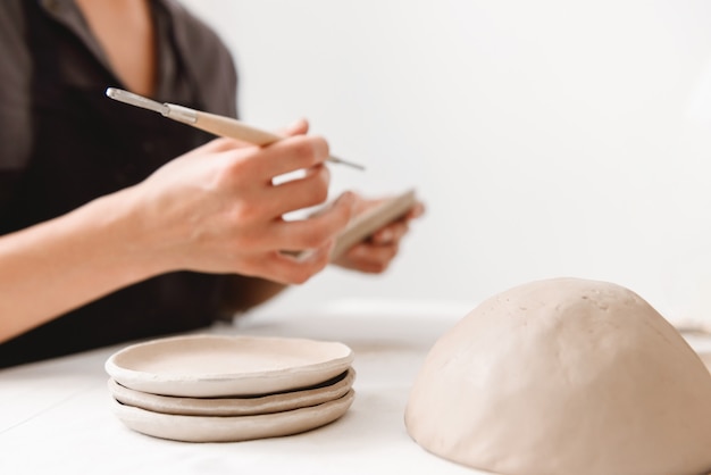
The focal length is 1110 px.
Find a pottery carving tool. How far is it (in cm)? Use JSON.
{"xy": [208, 122], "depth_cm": 71.4}
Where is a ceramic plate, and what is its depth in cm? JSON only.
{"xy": [226, 365], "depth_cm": 68.4}
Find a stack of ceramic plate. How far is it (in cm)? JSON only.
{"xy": [231, 385], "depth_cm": 61.6}
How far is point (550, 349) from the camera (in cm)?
60.0
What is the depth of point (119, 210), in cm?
78.0
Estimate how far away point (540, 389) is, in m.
0.589
